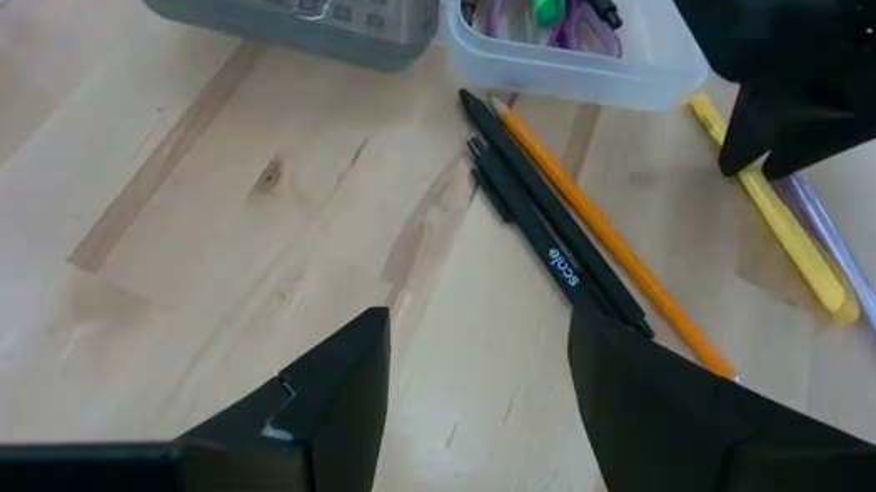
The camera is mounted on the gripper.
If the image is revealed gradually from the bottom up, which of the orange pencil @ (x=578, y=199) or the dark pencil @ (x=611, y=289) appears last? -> the orange pencil
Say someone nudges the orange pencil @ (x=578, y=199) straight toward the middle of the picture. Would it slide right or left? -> left
